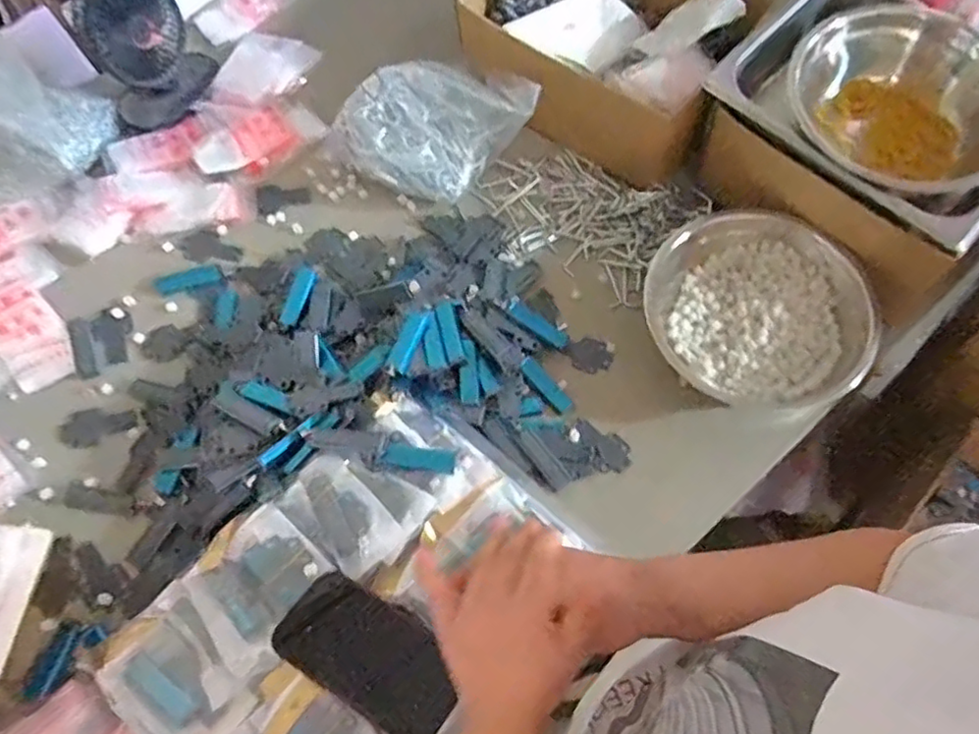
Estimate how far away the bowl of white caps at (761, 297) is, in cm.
71.2
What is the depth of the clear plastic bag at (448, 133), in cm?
78.1
